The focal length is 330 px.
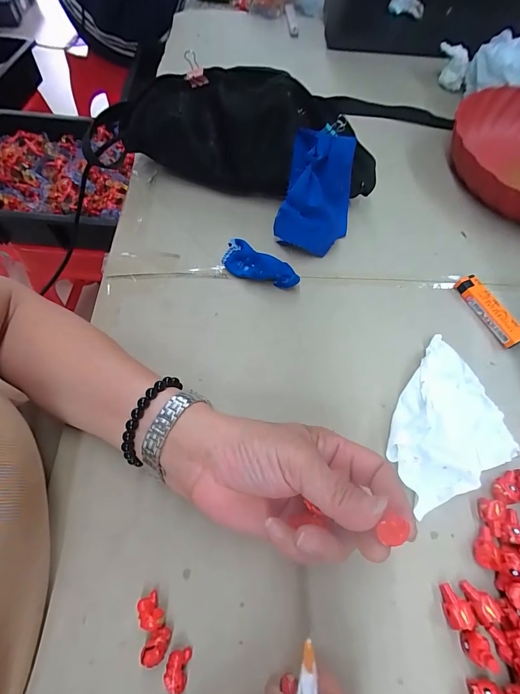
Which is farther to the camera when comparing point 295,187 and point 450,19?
point 450,19

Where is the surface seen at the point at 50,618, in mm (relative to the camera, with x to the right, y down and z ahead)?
(-138, 179, 220)

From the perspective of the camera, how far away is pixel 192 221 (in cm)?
37.4

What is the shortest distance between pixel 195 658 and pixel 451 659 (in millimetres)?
167

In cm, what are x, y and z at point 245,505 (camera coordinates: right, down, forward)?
(-0.9, 9.7, 20.5)

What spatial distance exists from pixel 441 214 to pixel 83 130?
2.269 ft

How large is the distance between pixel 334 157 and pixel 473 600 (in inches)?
15.55

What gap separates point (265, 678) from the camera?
20.5 centimetres

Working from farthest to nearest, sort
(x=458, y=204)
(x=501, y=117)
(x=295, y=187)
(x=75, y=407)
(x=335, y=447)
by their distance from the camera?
(x=501, y=117) → (x=458, y=204) → (x=295, y=187) → (x=75, y=407) → (x=335, y=447)

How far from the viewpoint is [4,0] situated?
5.806 feet

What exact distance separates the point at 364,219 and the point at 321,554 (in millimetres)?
353

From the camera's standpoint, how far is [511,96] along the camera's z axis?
0.470 meters

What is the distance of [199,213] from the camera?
380 millimetres

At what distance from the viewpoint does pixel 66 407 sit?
254 millimetres

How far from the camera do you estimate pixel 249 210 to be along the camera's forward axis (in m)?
0.386

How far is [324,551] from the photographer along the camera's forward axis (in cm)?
19.1

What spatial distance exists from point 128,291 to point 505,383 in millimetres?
374

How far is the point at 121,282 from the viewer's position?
1.130 feet

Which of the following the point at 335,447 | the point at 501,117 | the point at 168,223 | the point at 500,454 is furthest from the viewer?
the point at 501,117

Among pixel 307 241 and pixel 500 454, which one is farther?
pixel 307 241

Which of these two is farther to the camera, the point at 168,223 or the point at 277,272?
the point at 168,223

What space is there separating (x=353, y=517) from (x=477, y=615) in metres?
0.137

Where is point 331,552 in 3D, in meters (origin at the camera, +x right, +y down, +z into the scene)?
(0.041, 0.118, 0.192)
